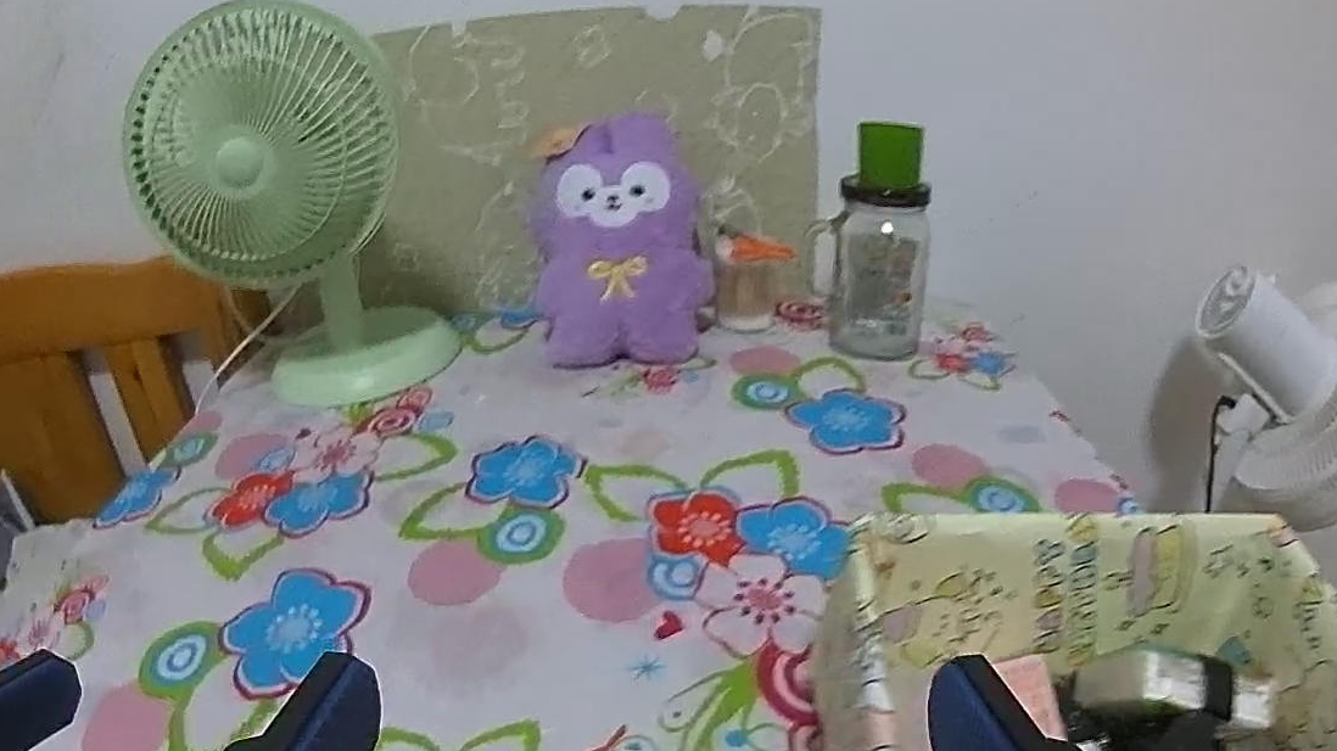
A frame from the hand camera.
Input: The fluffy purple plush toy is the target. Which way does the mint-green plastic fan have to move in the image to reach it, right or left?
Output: Right
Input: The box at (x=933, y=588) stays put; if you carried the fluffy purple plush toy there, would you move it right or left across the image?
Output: Right
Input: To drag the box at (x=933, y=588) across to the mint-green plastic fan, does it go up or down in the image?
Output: Up
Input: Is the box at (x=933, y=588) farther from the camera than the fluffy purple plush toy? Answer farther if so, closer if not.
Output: Closer
